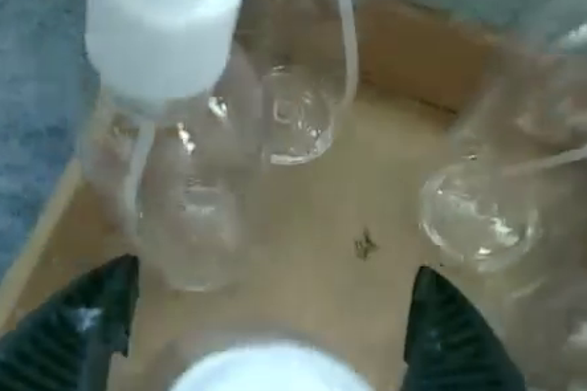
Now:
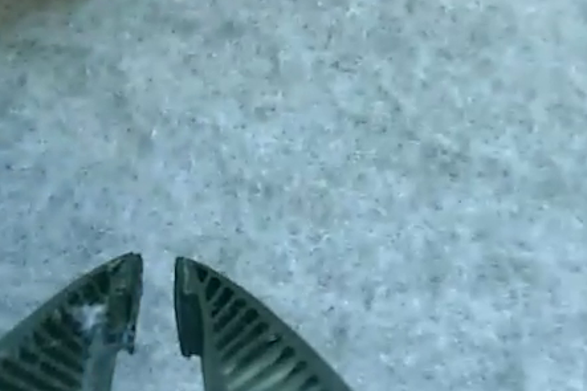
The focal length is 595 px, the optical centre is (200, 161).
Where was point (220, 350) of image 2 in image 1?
on the gripper
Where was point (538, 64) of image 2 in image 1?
out of view
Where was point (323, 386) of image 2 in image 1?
on the gripper
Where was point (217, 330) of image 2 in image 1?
on the gripper
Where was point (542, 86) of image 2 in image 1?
out of view
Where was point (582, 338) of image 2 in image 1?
out of view
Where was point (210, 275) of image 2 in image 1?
on the gripper
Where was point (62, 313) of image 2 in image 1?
on the gripper
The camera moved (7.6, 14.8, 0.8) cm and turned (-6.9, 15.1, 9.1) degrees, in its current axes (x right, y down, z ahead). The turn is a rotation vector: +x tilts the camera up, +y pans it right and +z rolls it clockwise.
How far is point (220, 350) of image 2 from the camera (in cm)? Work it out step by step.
In image 1: it moves with the camera, so can't triangulate
Estimated depth ≈ 9.7 cm
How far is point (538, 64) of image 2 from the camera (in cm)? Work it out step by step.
In image 1: out of view, so can't triangulate
Estimated depth ≈ 17.7 cm
